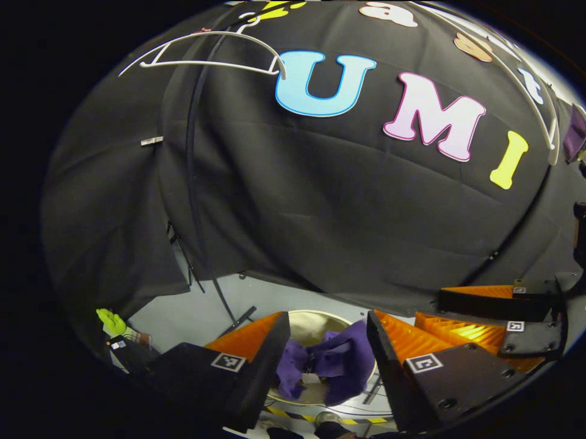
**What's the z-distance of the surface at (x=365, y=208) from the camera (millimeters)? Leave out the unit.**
619

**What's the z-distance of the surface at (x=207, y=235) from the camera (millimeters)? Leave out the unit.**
881

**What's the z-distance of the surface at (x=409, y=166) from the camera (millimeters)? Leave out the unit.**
495

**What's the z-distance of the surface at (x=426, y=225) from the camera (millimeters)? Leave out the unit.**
578

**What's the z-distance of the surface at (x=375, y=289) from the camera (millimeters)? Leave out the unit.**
844

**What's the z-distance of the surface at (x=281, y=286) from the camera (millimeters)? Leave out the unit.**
1067

